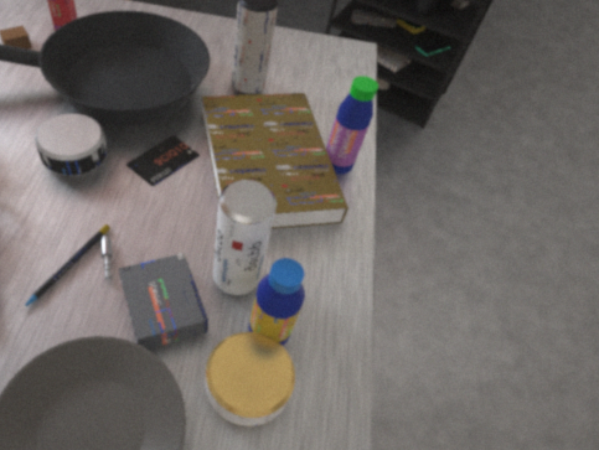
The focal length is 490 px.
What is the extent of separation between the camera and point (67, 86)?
690 mm

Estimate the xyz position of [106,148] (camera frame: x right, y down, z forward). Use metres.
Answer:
(-0.254, -0.100, 0.613)

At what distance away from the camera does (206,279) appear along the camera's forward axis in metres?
0.54

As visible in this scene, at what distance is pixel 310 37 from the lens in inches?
34.74

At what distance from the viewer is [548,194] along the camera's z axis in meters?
2.21

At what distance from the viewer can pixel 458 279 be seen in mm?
1831

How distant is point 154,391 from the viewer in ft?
1.42

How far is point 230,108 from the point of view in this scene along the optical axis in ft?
2.24

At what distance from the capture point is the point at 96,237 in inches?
20.97

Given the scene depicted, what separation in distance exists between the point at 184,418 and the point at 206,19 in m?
0.70

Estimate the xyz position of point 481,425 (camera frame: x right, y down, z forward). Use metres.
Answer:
(0.536, 0.606, 1.492)

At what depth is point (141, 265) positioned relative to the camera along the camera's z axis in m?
0.50

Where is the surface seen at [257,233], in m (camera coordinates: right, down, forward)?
(-0.041, 0.009, 0.446)
